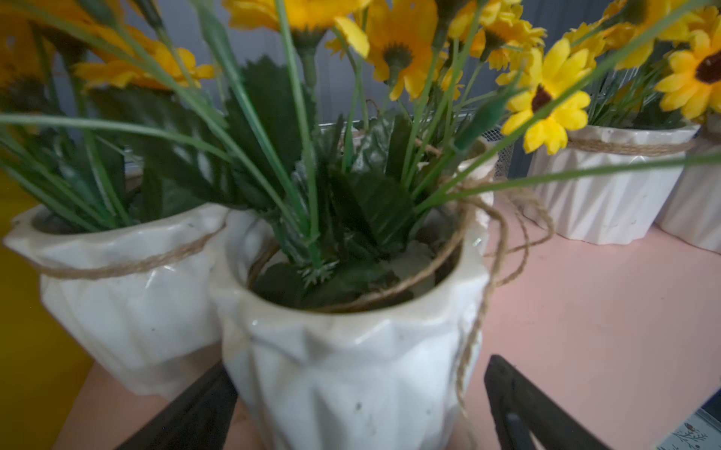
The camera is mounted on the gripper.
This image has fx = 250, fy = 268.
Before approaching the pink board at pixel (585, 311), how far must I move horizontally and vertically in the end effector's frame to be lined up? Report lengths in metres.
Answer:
right: 0.131 metres / down: 0.021 metres
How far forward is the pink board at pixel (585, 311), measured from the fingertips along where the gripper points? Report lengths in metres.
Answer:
0.048 metres
